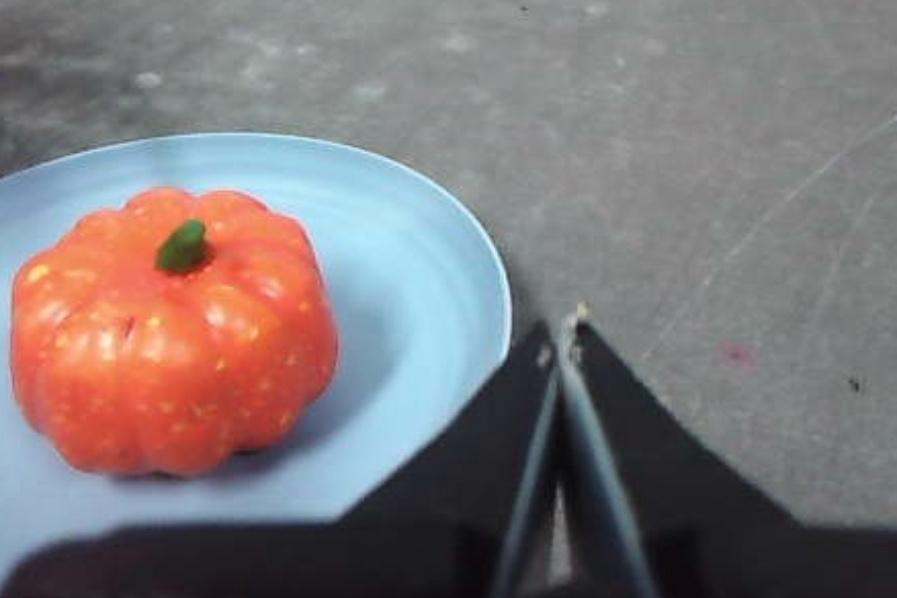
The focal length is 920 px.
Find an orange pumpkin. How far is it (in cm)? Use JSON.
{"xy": [173, 328], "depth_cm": 21.9}
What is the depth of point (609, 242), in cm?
34.2
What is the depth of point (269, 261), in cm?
24.0
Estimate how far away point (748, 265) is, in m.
0.333
